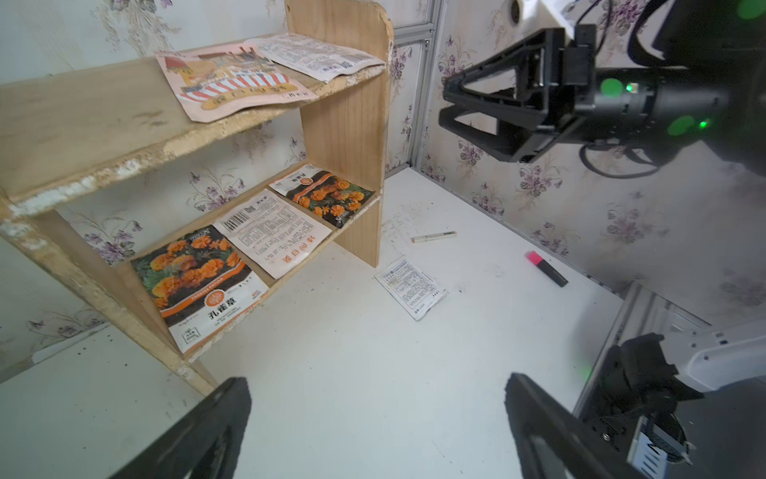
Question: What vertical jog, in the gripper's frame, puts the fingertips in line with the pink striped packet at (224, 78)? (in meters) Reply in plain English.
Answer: In the eye-in-hand camera, the up/down gap between the gripper's aim and the pink striped packet at (224, 78) is 0.099 m up.

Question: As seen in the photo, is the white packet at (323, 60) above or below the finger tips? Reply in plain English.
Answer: The white packet at (323, 60) appears above the finger tips in the photo.

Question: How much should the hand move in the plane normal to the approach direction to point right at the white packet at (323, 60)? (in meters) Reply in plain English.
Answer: The lateral and vertical move bringing the gripper in line with the white packet at (323, 60) is 0.066 m left and 0.119 m up.

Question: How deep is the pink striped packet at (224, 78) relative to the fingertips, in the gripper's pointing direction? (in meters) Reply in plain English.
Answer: The fingertips would come level with the pink striped packet at (224, 78) after a forward move of 0.254 m.

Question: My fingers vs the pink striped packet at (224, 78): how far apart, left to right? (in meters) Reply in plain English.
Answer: Measured sideways from the fingers, the position of the pink striped packet at (224, 78) is 0.158 m left.

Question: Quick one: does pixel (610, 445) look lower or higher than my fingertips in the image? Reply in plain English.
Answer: Pixel (610, 445) is lower in the image.

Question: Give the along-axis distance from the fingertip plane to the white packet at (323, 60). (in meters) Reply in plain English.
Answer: Only counting the approach direction, the white packet at (323, 60) is forward of the fingertip plane by 0.318 m.

